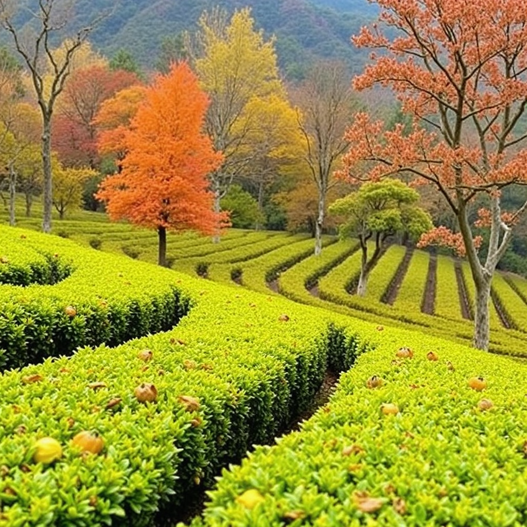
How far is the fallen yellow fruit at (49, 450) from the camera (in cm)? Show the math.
Opposite edges: (34, 451), (62, 451)
Real size ≈ 13.6 cm
Size in the image = 62 − 34 = 28 px
Focal length ≈ 540 px
Depth = focal length × real size ÷ size in the image = 540 × 13.6 ÷ 28 = 262.3 cm
